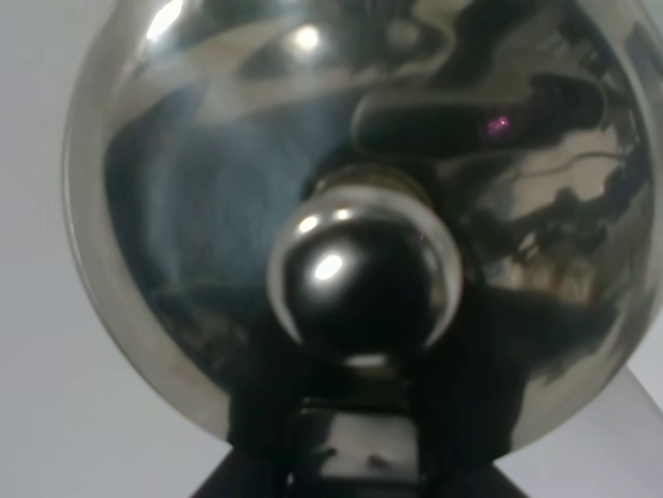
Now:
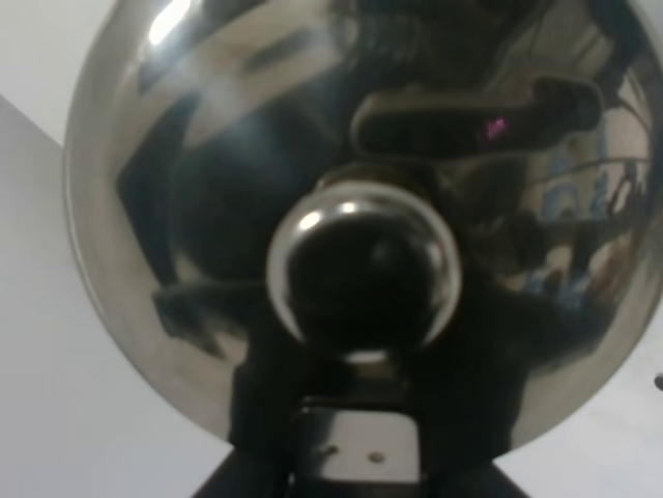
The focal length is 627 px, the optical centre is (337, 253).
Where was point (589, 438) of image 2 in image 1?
out of view
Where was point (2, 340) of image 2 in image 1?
out of view
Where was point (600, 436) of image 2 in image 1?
out of view
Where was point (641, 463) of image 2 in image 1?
out of view
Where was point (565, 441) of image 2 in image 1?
out of view
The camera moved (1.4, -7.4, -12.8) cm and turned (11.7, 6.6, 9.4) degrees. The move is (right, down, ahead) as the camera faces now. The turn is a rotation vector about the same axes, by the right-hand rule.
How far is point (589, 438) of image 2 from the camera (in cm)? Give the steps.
Match in image 1: out of view, so can't triangulate
Depth by eye ≈ 33.8 cm
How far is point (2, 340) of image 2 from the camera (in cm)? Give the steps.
Match in image 1: out of view, so can't triangulate
Depth by eye ≈ 38.1 cm
